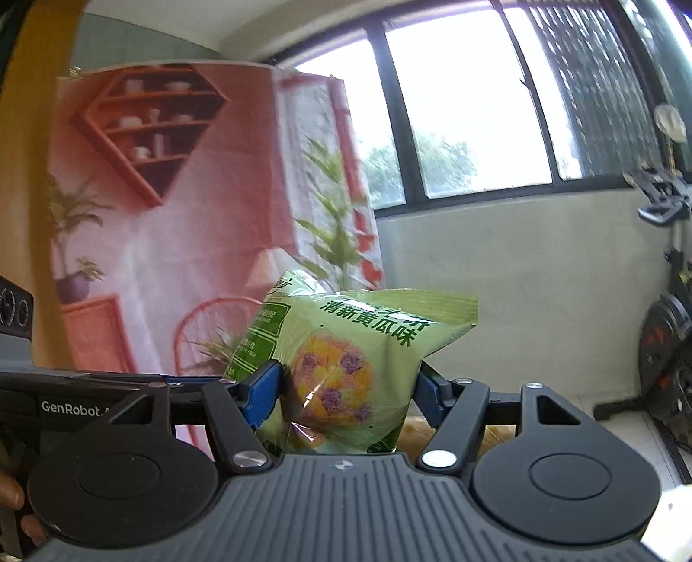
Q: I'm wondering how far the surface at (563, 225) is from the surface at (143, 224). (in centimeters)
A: About 156.9 cm.
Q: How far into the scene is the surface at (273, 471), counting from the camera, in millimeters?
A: The depth is 52 mm.
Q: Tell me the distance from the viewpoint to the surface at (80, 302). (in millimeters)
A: Estimated at 689 mm.
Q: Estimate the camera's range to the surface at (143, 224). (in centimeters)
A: Close to 81.0 cm.
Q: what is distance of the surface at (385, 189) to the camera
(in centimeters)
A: The depth is 162.5 cm.
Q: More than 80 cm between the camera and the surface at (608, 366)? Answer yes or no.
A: Yes
